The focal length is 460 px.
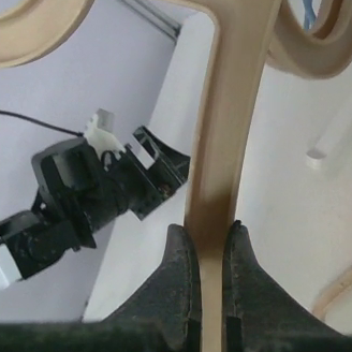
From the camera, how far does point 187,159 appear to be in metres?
0.67

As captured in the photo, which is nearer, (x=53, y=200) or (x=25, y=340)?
(x=25, y=340)

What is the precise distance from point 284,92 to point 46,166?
0.37m

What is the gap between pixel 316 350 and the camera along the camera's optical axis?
32 mm

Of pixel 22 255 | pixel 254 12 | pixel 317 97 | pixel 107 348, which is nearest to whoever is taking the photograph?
pixel 107 348

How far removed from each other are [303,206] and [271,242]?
0.220 feet

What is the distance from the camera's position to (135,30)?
1.07 meters

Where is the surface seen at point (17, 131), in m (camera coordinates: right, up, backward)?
(-0.301, 0.085, -0.921)

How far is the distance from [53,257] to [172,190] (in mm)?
184

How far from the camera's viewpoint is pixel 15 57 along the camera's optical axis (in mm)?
144

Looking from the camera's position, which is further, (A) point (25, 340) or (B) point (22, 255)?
(B) point (22, 255)

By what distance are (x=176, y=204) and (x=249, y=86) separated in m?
0.70

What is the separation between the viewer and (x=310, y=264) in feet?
1.85

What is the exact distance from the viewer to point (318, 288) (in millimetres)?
544

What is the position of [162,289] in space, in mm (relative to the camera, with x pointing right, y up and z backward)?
(-2, -22, -91)

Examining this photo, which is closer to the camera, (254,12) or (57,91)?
(254,12)

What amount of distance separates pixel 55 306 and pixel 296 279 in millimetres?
579

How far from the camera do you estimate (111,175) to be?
631 mm

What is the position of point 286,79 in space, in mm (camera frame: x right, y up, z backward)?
(175, 152, -722)

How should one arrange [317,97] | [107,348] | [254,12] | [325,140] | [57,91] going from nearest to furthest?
1. [107,348]
2. [254,12]
3. [325,140]
4. [317,97]
5. [57,91]

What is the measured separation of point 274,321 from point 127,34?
1.05 meters

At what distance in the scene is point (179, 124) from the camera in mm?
911

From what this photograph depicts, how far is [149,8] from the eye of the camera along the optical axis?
1064mm
